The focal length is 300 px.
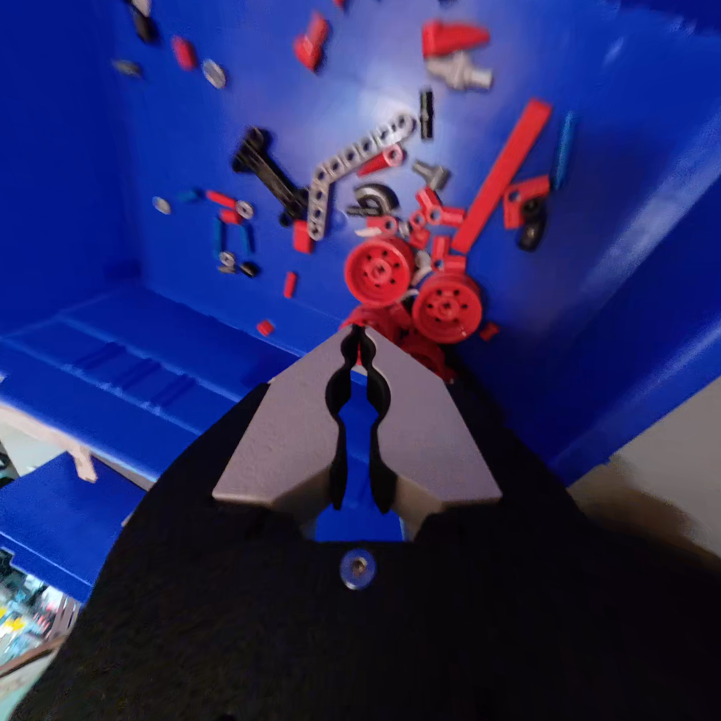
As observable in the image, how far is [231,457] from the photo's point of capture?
7.3cm

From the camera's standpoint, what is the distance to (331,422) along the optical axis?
3.26 inches

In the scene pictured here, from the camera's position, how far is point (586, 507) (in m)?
0.203

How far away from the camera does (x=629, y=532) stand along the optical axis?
20.3 centimetres

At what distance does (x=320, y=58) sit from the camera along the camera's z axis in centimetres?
12.0

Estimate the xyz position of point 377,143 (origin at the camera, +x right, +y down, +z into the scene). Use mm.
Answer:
(7, -89, 124)

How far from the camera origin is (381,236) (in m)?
0.147

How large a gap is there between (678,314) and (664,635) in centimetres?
21.6

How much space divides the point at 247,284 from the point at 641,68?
0.191 metres

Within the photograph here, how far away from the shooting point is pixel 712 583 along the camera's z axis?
203 mm

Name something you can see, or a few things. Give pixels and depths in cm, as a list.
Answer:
- blue bin (78, 156): 15.3 cm

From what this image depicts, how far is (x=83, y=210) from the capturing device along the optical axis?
16.5cm

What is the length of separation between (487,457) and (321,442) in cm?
4.1

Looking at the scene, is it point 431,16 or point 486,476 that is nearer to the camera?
point 486,476

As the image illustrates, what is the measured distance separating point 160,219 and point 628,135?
8.94 inches

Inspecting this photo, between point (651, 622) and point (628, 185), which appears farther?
point (651, 622)

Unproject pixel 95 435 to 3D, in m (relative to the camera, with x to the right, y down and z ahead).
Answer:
(-0.120, 0.034, 0.137)
